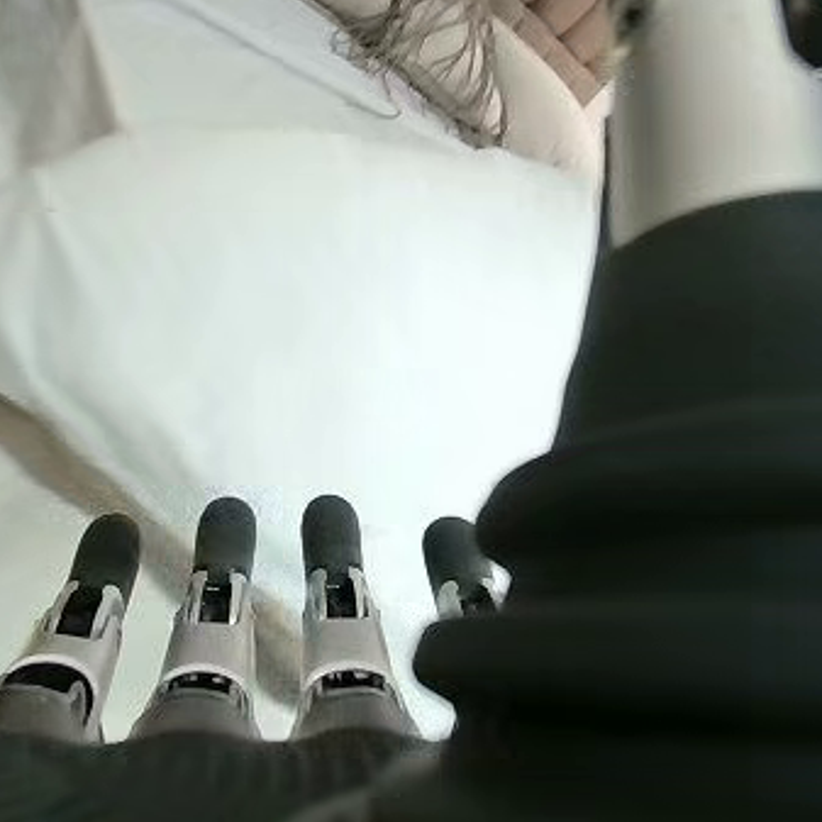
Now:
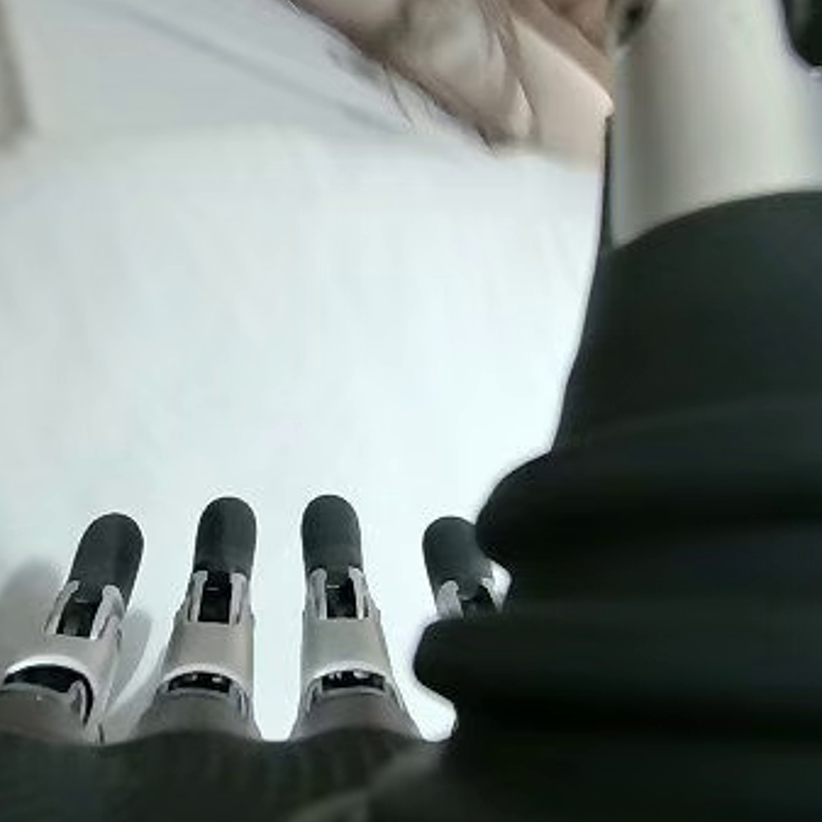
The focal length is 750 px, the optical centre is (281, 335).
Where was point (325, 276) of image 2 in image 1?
[352, 243]
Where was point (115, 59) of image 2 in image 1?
[167, 46]
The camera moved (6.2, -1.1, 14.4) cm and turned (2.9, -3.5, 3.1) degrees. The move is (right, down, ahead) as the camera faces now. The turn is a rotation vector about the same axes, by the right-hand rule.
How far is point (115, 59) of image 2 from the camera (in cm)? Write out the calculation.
Same point in image 1: (167, 46)
Lens distortion: small
Without the rotation = (167, 46) rotated by (-2.9, 3.5, -3.1) degrees = (201, 96)
Shift in x = 201 - 115 = 86 px
Pixels from centre = 201 - 281 = -80 px
Depth = (focal length × move right - pixels from centre × move ahead) / shift = (750 × 6.2 - (-80) × 14.4) / 86 = (4650 - (-1152)) / 86 = 5802 / 86 = 67.5 cm
